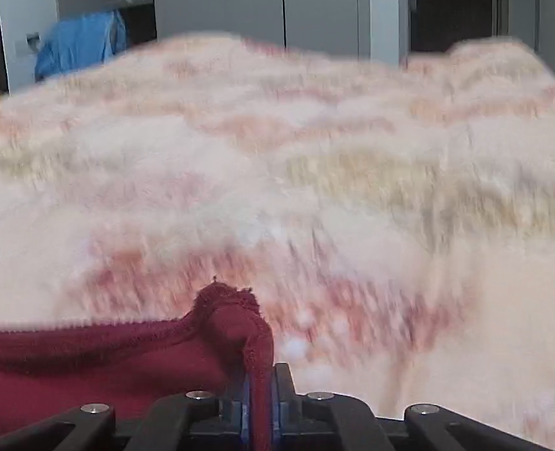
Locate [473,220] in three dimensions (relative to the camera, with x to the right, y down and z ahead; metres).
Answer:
(0.147, -0.005, 0.339)

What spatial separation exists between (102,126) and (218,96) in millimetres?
274

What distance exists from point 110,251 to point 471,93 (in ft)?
2.229

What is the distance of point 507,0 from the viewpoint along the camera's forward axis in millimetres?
3352

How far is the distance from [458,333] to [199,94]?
0.843 meters

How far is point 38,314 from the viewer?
26.3 centimetres

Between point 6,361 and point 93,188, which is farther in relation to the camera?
point 93,188

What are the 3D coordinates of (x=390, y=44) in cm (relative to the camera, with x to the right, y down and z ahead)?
(64.3, -103.9, 256.2)

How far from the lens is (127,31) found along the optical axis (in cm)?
263.7

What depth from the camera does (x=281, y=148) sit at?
52.8 centimetres

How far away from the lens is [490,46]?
46.19 inches

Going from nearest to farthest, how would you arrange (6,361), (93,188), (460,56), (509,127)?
1. (6,361)
2. (93,188)
3. (509,127)
4. (460,56)

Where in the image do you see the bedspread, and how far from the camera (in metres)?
(447, 202), 0.370 metres

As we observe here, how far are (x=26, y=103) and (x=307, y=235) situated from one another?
1.005 metres

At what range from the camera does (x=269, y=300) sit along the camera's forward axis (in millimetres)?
262

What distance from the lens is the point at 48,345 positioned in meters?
0.165

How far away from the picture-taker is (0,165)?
0.551 m

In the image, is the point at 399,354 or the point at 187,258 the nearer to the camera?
the point at 399,354
